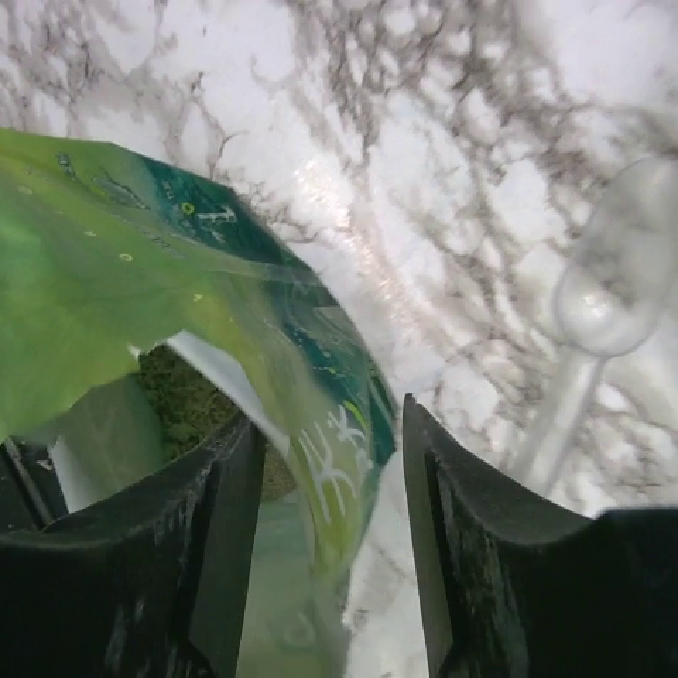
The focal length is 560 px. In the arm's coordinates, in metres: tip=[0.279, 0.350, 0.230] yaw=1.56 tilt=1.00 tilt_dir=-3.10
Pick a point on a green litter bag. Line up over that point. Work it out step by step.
Green litter bag: at (108, 254)
Spot straight below the gripper: (370, 412)
Error right in the image ≈ -0.067 m
Error up in the image ≈ 0.047 m
Image right, in the arm's axes = (cos(yaw), sin(yaw)) = (cos(1.56), sin(1.56)) = (0.011, 1.000)
Image up, in the arm's axes = (-sin(yaw), cos(yaw)) = (-1.000, 0.011)
Move = error right * image right + error up * image up = -0.067 * (0.011, 1.000) + 0.047 * (-1.000, 0.011) = (-0.048, -0.066) m
Target = tip + move = (0.279, 0.350) + (-0.048, -0.066) = (0.231, 0.284) m
Length of the move = sqrt((-0.048)^2 + (-0.066)^2) = 0.082 m
Lined up before the move (within 0.02 m)? 0.082 >= 0.02, so no
